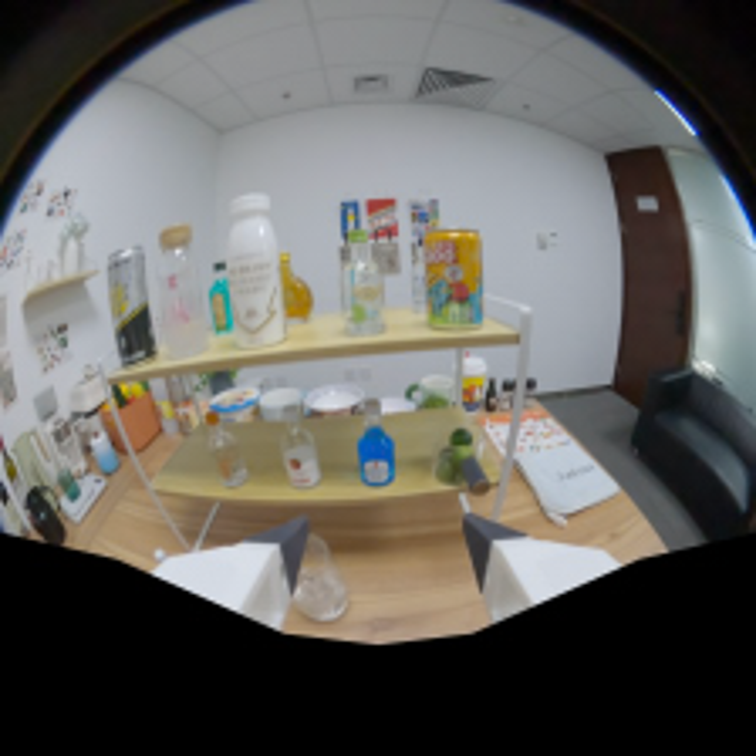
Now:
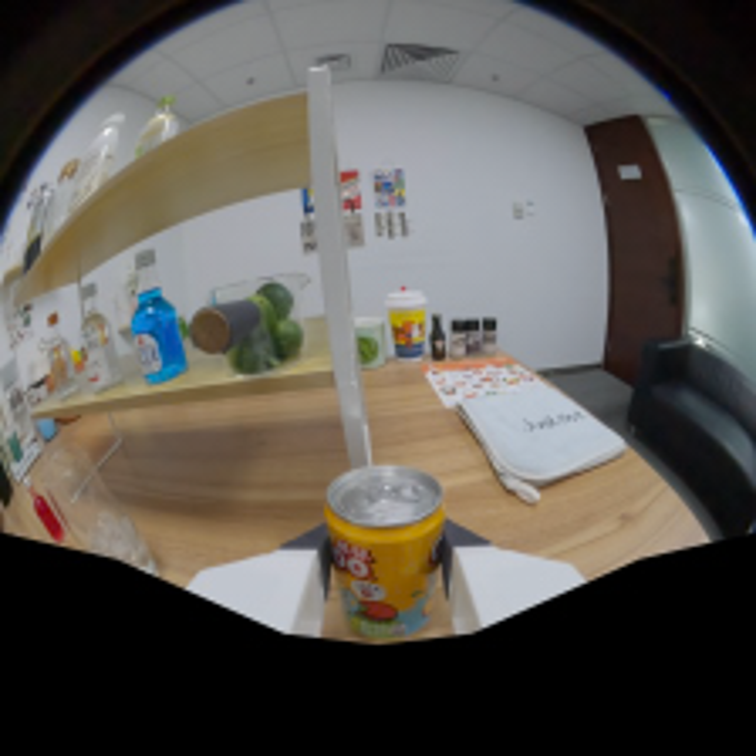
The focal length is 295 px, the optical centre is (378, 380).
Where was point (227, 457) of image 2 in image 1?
hidden
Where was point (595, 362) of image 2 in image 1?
[605, 384]
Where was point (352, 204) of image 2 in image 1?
[389, 231]
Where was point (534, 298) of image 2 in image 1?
[553, 325]
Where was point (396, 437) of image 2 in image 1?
hidden
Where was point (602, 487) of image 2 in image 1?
[601, 516]
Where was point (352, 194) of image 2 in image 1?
[390, 221]
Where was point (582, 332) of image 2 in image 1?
[595, 356]
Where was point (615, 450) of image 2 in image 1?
[612, 493]
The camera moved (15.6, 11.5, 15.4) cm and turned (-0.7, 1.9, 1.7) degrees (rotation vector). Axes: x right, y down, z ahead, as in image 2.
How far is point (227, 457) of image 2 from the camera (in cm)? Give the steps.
In image 1: hidden, so can't triangulate
Estimated depth ≈ 35.3 cm
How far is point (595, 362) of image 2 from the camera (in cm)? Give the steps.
In image 1: (605, 384)
Lens distortion: too large to triangulate
Estimated depth ≈ 226.8 cm
